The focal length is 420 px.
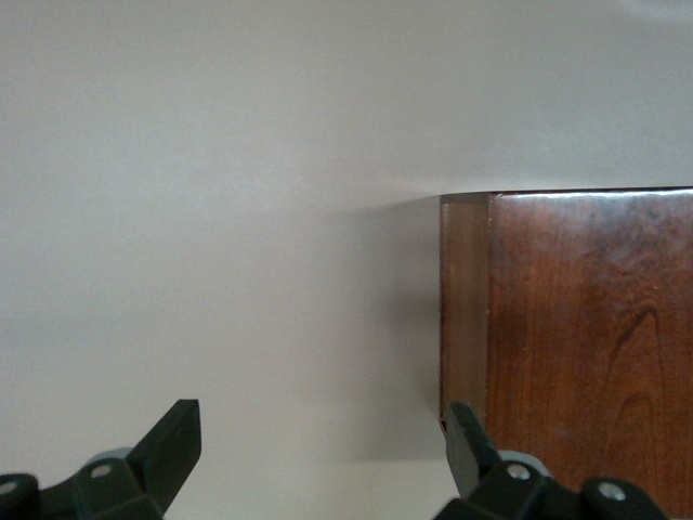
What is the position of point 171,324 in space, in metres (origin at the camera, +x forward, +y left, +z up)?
(0.622, 0.265, -0.089)

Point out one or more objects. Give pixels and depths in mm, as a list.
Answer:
- reddish-brown wooden box [585,337]: 406 mm

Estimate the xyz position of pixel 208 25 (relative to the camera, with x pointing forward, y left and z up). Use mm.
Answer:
(561, 191, 323)

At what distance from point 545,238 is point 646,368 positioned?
170 millimetres

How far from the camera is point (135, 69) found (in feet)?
1.867

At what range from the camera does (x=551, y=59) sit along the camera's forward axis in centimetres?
56.9

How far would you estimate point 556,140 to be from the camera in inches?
23.04

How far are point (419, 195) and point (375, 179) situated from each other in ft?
0.220

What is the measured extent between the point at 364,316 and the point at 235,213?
0.239 metres

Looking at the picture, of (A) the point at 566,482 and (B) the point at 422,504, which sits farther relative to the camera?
(B) the point at 422,504

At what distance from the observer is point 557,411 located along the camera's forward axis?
0.418 meters

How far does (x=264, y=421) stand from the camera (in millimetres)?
645

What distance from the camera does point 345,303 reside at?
0.619 m

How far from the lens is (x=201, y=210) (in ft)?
1.962

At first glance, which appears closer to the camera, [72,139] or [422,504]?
[72,139]

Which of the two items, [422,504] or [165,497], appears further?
[422,504]

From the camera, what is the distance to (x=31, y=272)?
610 mm

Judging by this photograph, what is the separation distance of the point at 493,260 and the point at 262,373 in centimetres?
39.5
